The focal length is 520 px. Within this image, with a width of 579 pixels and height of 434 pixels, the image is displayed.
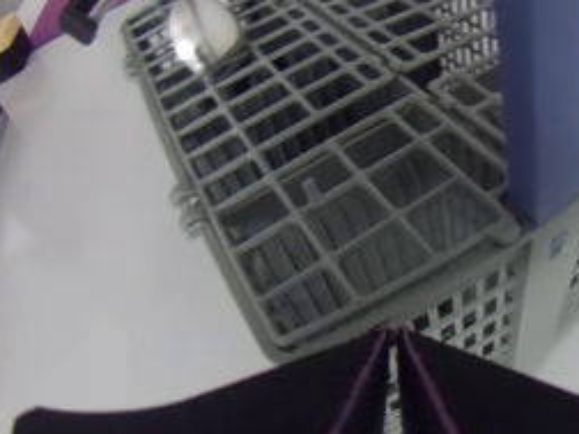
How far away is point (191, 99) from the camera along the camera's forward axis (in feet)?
0.590

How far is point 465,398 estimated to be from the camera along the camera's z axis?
6.3cm

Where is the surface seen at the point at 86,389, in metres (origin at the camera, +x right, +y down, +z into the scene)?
(-0.117, 0.094, 0.266)

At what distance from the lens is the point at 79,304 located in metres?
0.306

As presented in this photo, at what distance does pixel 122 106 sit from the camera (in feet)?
1.432

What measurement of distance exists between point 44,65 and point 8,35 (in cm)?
7.3

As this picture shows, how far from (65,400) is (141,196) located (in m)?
0.146

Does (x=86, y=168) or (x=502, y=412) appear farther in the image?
(x=86, y=168)

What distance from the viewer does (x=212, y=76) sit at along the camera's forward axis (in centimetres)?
18.6

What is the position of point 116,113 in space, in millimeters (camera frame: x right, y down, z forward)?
(-154, -87, 434)

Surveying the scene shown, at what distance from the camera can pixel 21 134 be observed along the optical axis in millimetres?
476

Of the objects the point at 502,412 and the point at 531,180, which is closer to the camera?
the point at 502,412

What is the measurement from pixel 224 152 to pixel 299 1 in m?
0.087

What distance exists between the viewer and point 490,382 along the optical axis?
0.068 metres

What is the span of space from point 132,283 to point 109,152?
0.139m

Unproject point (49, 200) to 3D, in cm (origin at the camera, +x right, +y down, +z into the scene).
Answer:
(-19.3, -1.1, 38.6)

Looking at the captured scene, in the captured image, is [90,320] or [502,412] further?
[90,320]

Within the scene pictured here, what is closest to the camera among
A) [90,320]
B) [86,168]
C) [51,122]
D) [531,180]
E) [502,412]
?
[502,412]

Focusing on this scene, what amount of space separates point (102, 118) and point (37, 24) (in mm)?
393

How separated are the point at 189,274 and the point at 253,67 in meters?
0.147

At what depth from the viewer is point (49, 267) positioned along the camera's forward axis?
13.27 inches

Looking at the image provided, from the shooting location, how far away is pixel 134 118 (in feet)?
1.372

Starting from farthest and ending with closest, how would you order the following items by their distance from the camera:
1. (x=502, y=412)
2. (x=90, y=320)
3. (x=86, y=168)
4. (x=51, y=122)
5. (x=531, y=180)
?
(x=51, y=122)
(x=86, y=168)
(x=90, y=320)
(x=531, y=180)
(x=502, y=412)
